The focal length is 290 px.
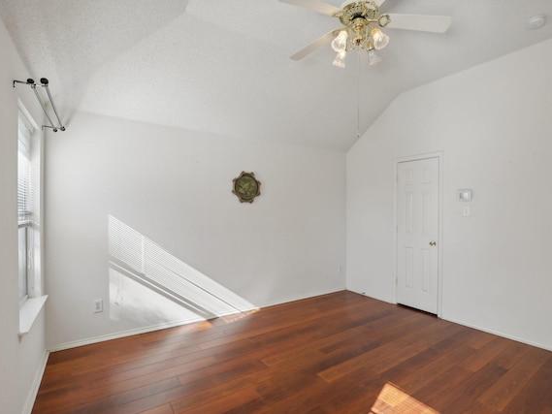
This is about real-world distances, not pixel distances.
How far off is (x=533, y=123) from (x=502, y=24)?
3.24 feet

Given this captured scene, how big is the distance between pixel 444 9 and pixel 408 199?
2197 mm

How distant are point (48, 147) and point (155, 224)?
1177mm

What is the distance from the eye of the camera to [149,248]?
322cm

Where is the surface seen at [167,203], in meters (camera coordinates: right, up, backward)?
(-1.21, 0.04, -3.31)

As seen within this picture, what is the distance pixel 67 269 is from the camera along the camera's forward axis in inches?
112

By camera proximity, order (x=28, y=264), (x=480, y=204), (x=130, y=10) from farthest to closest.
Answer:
(x=480, y=204)
(x=28, y=264)
(x=130, y=10)

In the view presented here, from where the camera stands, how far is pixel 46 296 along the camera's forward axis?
2646mm

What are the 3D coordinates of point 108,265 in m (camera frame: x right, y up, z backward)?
(-1.70, -0.59, -3.02)

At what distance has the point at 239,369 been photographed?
243 centimetres

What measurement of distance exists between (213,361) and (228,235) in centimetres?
152

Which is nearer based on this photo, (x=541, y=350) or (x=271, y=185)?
(x=541, y=350)

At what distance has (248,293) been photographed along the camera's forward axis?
386 cm

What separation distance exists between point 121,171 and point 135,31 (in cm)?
138

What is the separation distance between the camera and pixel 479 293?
10.2ft

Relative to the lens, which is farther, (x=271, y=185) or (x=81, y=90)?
(x=271, y=185)

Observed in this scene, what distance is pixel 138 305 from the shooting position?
125 inches

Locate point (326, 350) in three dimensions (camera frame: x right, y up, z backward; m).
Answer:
(0.48, -1.36, -2.72)

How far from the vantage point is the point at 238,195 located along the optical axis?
3.77m

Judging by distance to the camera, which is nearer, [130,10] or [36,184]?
[130,10]

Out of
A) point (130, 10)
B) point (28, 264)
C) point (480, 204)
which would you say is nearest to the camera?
point (130, 10)

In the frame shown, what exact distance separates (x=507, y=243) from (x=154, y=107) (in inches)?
155

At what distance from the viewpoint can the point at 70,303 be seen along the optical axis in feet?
9.34
